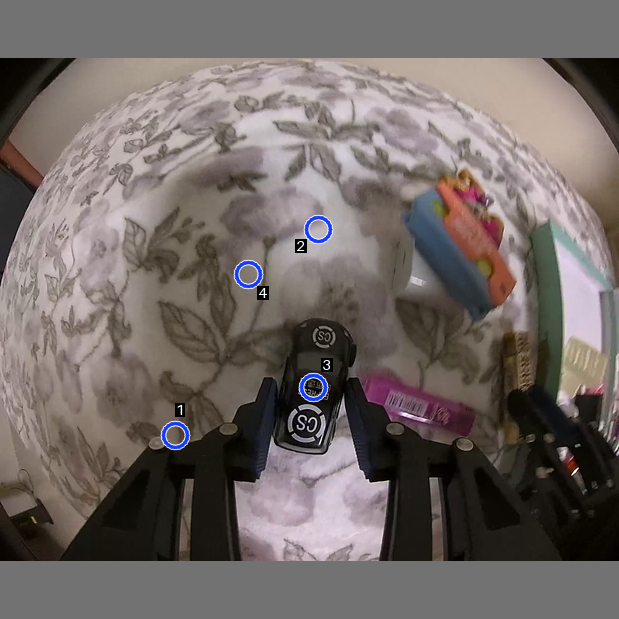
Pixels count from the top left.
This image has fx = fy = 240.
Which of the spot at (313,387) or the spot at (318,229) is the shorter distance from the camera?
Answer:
spot at (313,387)
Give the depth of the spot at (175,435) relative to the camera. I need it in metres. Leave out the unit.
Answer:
0.125
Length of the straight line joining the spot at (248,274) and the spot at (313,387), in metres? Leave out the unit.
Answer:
0.078
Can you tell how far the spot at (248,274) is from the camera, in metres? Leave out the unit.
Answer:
0.138
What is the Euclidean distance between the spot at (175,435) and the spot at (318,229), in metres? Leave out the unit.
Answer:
0.162
